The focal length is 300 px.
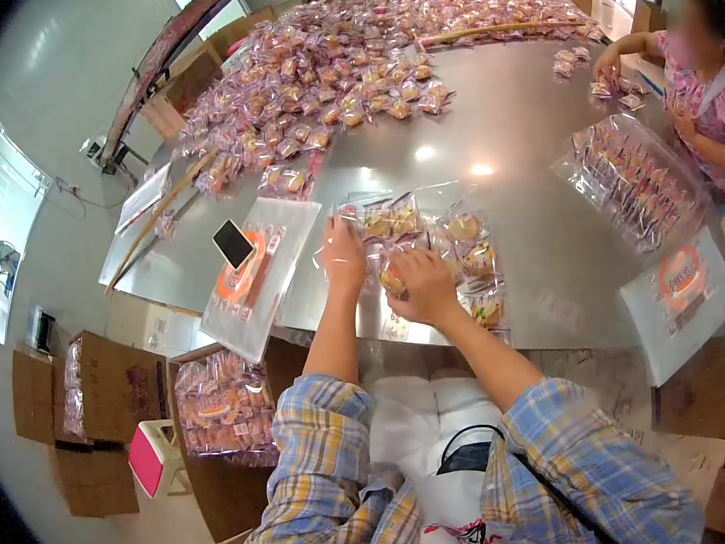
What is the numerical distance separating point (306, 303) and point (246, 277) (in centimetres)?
18.1

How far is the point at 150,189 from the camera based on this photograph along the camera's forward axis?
1.139m

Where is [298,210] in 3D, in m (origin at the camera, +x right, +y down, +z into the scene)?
(-0.168, -0.157, 0.744)

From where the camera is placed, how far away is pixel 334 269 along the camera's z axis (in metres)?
0.492

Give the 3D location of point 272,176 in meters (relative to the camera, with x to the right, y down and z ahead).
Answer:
(-0.260, -0.266, 0.780)

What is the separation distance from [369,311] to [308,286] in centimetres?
15.4

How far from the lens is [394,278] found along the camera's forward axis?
0.513m

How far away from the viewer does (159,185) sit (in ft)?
3.715

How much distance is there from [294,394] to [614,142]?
86.6cm

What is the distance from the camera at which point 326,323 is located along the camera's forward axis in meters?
0.440

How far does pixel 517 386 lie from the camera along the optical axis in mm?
320

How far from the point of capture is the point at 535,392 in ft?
0.893

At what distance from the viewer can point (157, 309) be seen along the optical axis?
63.92 inches

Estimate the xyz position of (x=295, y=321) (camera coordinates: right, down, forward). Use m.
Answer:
(-0.149, 0.108, 0.634)

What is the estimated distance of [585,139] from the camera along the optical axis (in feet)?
1.677
